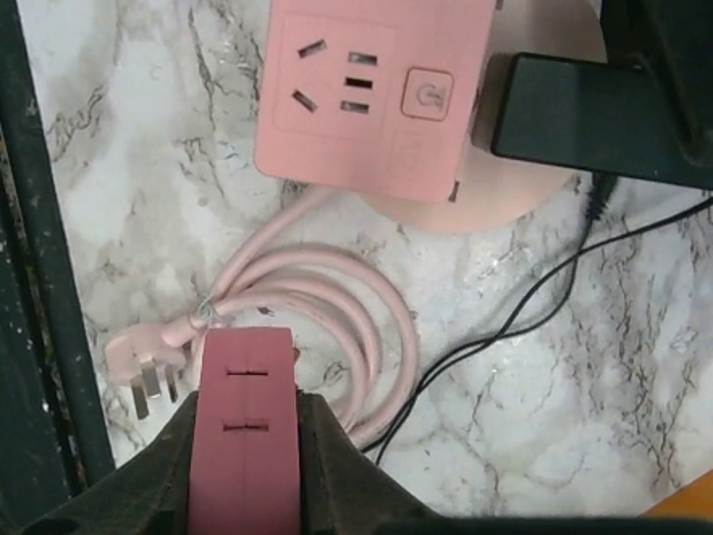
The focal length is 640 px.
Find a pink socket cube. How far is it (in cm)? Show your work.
Pixel: (375, 71)
Opposite edges: (266, 63), (474, 94)
Size in the image = √((474 − 266)² + (94 − 63)²) = 210 px
True size ≈ 5.8 cm
Depth = focal length × true size ÷ size in the image = 640 × 5.8 ÷ 210 = 17.7 cm
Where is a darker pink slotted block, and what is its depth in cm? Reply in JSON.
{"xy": [244, 501], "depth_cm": 9.2}
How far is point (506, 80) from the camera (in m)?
0.183
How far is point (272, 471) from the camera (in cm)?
9.5
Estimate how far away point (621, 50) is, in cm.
19.8
